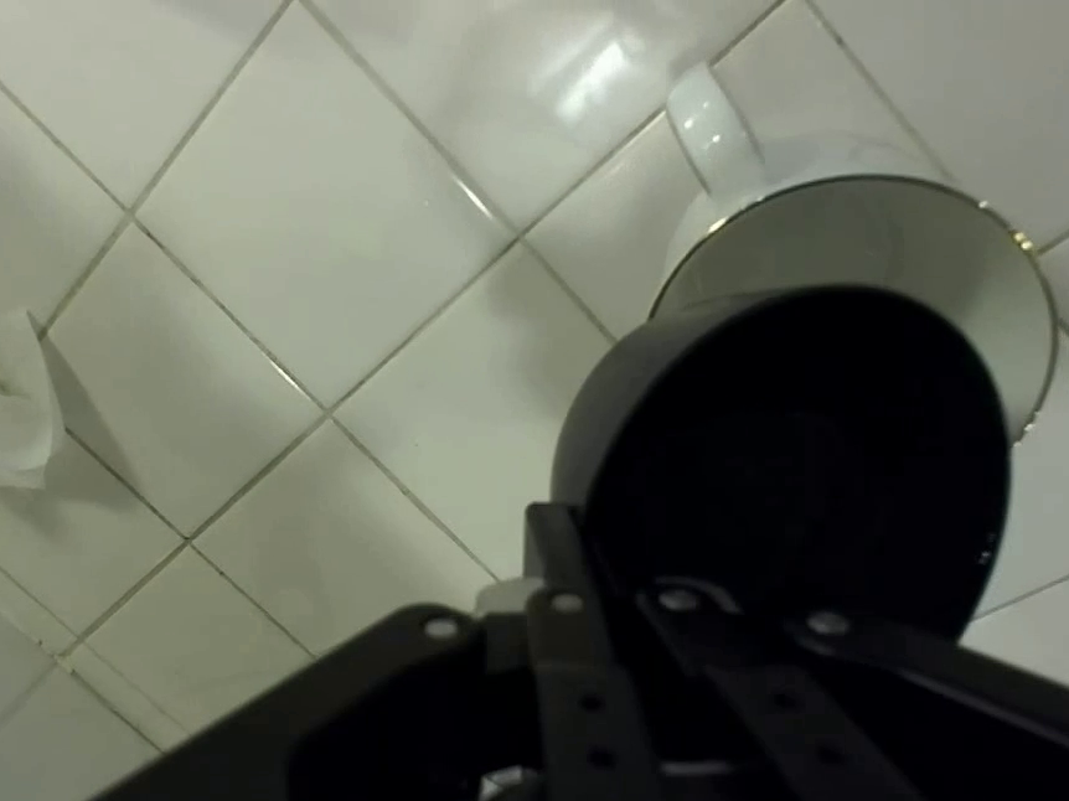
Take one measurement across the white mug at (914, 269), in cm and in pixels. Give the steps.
Real span: about 8.2 cm
Edges: (696, 197), (1054, 316)
Span in pixels = sqrt((1054 - 696)^2 + (316 - 197)^2) = 377 px
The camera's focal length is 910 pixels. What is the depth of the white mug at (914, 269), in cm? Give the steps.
Depth = focal length * real span / span in pixels = 910 * 8.2 / 377 = 19.8 cm
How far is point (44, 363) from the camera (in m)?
0.401
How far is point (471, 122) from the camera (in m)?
0.313
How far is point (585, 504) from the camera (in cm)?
16.2
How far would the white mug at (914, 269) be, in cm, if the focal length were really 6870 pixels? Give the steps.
Depth = focal length * real span / span in pixels = 6870 * 8.2 / 377 = 149.4 cm
